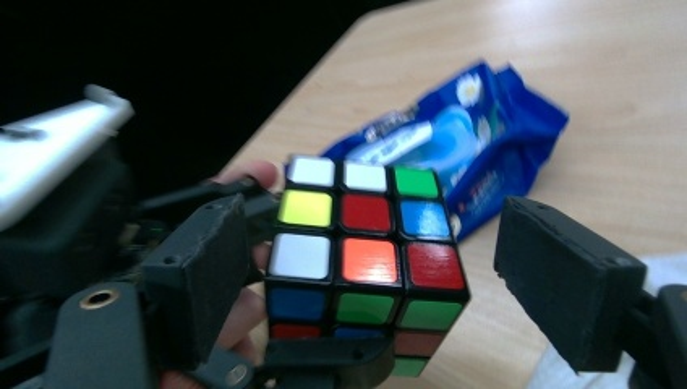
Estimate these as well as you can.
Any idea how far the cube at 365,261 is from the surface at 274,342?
40 mm

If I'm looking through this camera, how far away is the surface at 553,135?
195 mm

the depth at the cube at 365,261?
100 mm

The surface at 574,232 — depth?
72 mm

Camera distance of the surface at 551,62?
295 mm

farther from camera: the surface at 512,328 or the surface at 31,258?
The surface at 512,328

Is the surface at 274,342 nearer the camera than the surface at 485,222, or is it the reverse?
The surface at 274,342

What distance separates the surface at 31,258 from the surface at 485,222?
221 mm

